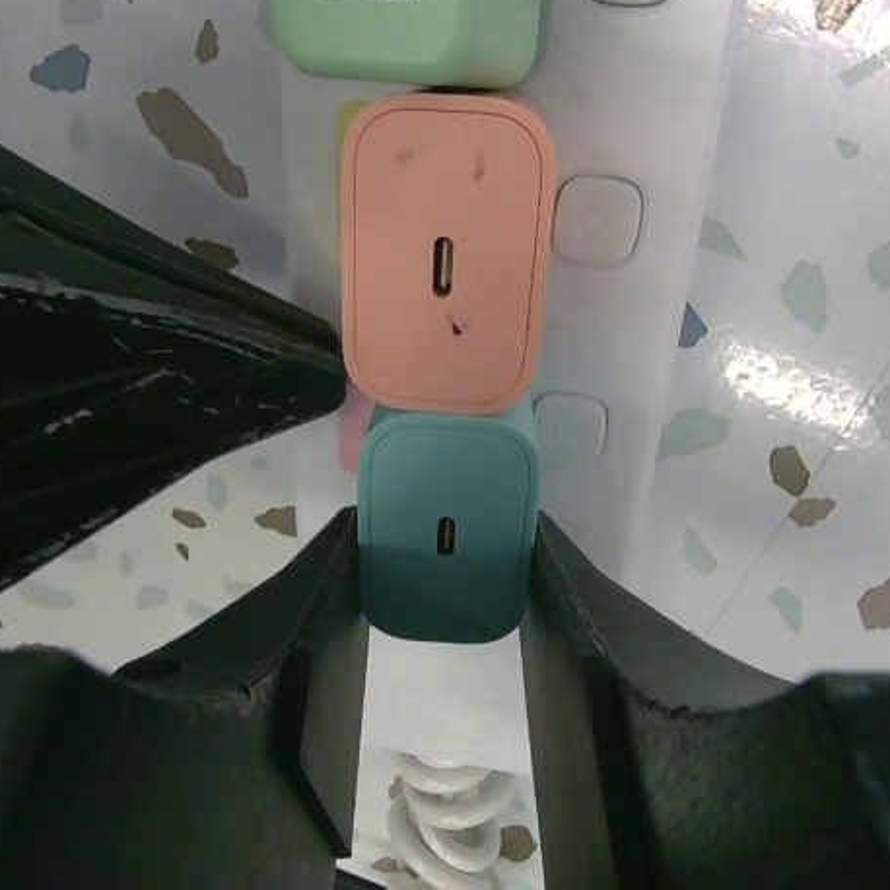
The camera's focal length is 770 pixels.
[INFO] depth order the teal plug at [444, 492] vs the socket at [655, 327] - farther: socket
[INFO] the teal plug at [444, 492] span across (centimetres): 2.7
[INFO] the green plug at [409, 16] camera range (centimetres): 8.5
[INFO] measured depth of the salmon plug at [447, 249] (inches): 3.9
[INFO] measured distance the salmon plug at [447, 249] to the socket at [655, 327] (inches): 2.2
